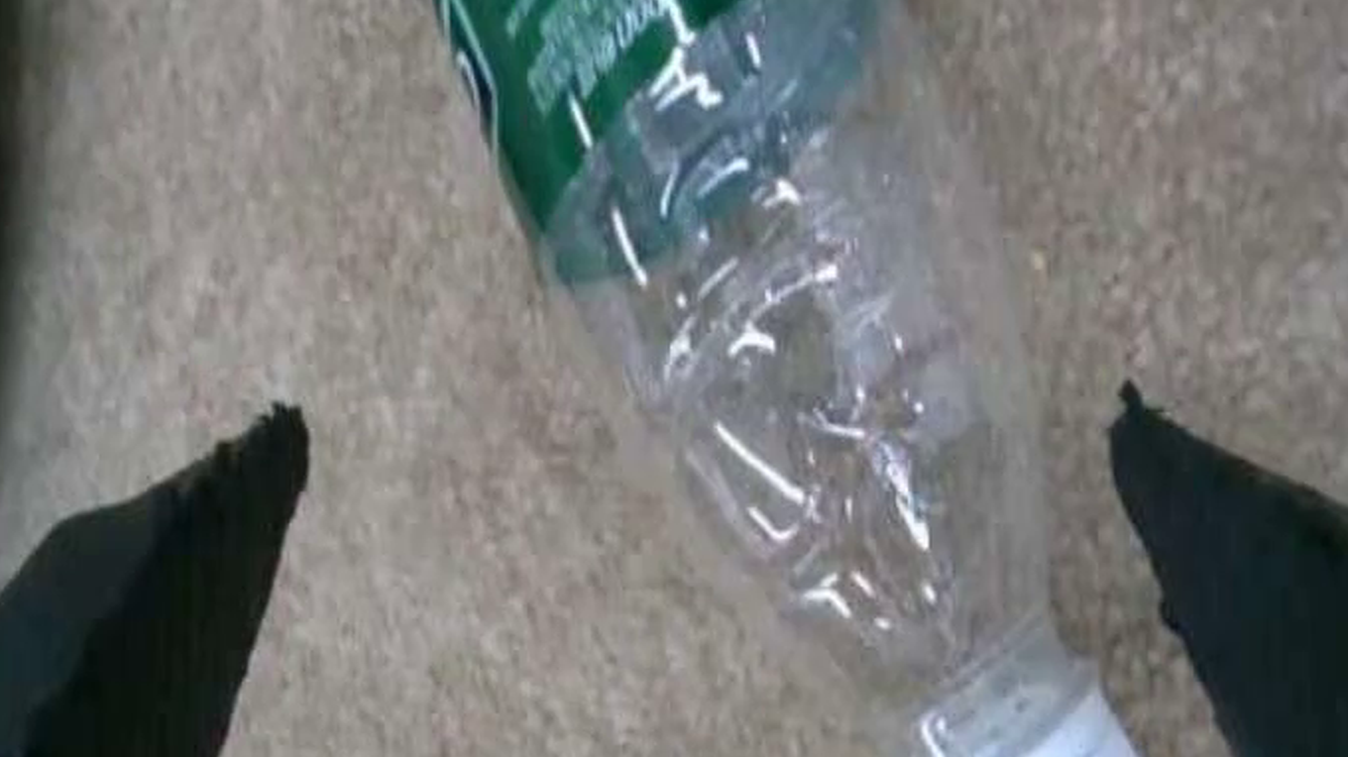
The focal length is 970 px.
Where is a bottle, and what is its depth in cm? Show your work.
Position in the image: (752, 199)
Edges: (617, 379), (991, 214)
Size in pixels = √((991 - 617)² + (379 - 214)²) = 409 px
Actual size ≈ 5.5 cm
Distance from the camera = focal length · actual size / size in pixels = 970 · 5.5 / 409 = 13.0 cm
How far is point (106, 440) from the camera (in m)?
0.284
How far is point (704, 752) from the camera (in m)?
0.190
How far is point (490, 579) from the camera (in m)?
0.215
